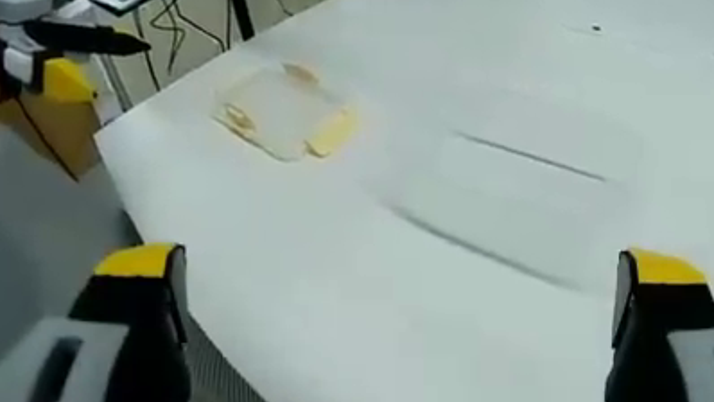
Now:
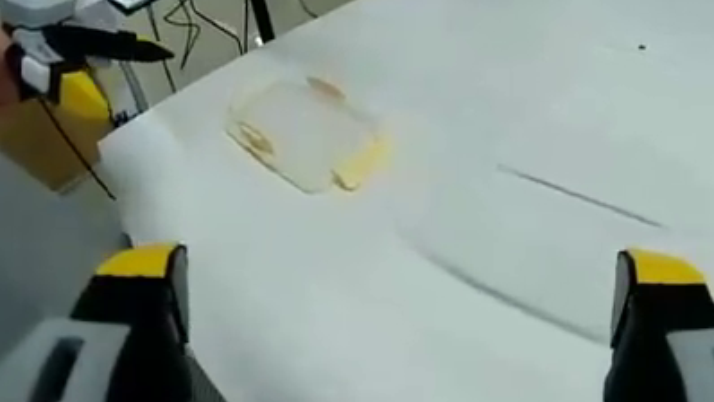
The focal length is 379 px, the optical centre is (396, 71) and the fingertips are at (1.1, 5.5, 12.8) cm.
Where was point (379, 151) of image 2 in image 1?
[351, 125]
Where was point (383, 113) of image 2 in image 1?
[355, 94]
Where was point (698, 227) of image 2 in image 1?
[659, 188]
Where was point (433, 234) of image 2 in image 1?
[405, 195]
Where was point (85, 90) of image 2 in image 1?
[68, 74]
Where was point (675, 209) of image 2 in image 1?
[638, 175]
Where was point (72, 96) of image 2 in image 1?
[56, 81]
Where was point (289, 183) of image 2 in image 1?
[268, 155]
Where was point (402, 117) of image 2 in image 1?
[374, 96]
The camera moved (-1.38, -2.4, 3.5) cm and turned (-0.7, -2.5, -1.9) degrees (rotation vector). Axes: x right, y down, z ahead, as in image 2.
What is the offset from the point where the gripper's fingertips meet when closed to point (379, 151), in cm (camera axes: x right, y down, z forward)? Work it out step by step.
In image 1: (351, 125)
Lens distortion: small
Corrected for the turn = (351, 125) rotated by (0.7, 2.5, 1.9) degrees = (366, 119)
Parallax in y = 119 − 151 = -32 px
Pixels from centre = 119 − 71 = 48 px
Depth = (focal length × move down − pixels from centre × move ahead) ÷ parallax = (379 × (-2.4) − 48 × 3.5) ÷ (-32) = (-909.6 − 168) ÷ (-32) = -1077.6 ÷ (-32) = 33.7 cm
Right of the camera = (x − centre x) × depth ÷ focal length = (379 − 396) × 33.7 ÷ 379 = -1.5 cm
Down from the camera = (y − centre y) × depth ÷ focal length = (151 − 71) × 33.7 ÷ 379 = 7.1 cm
From the fingertips = (right, down, depth) − fingertips = (-1.5, 7.1, 33.7) − (1.1, 5.5, 12.8) = (-2.6, 1.6, 20.9) cm
Between the fingers? no
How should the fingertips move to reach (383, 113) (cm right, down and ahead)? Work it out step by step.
In image 1: (355, 94)
Lens distortion: small
Corrected for the turn = (355, 94) rotated by (0.7, 2.5, 1.9) degrees = (371, 88)
Parallax in y = 88 − 113 = -25 px
Pixels from centre = 88 − 71 = 17 px
Depth = (focal length × move down − pixels from centre × move ahead) ÷ parallax = (379 × (-2.4) − 17 × 3.5) ÷ (-25) = (-909.6 − 59.5) ÷ (-25) = -969.1 ÷ (-25) = 38.8 cm
Right of the camera = (x − centre x) × depth ÷ focal length = (383 − 396) × 38.8 ÷ 379 = -1.3 cm
Down from the camera = (y − centre y) × depth ÷ focal length = (113 − 71) × 38.8 ÷ 379 = 4.3 cm
From the fingertips = (right, down, depth) − fingertips = (-1.3, 4.3, 38.8) − (1.1, 5.5, 12.8) = (-2.4, -1.2, 26.0) cm
Between the fingers? no
